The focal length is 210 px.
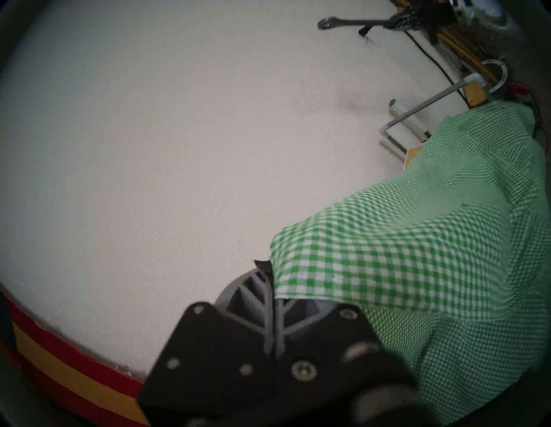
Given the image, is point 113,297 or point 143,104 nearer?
point 113,297

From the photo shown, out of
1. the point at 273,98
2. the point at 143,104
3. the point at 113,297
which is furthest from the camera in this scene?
the point at 273,98

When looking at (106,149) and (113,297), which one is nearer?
(113,297)

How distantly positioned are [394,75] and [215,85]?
702 millimetres

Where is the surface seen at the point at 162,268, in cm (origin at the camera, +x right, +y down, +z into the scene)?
(-17.9, 9.0, 32.2)

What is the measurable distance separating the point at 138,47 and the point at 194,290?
49.8 centimetres

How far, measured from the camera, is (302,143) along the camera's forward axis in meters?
0.471

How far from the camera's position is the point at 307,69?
52.3 cm

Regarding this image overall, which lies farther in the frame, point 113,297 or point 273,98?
point 273,98

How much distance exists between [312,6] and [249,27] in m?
0.330

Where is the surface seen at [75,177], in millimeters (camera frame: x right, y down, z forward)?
(-324, -57, 288)

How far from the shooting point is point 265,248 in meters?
0.394

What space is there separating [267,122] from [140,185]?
281mm

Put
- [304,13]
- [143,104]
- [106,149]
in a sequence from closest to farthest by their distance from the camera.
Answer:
[106,149], [143,104], [304,13]

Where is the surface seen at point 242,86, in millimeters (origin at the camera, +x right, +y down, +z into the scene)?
(-70, -275, 437)

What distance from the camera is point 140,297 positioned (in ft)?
0.987

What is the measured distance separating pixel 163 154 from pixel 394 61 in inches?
37.02

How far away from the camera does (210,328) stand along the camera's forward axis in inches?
2.73

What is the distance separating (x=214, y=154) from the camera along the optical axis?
1.273 feet

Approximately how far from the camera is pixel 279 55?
496 millimetres

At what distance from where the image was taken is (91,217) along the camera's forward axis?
0.955ft

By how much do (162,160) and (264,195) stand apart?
0.195m

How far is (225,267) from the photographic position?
36.1 cm
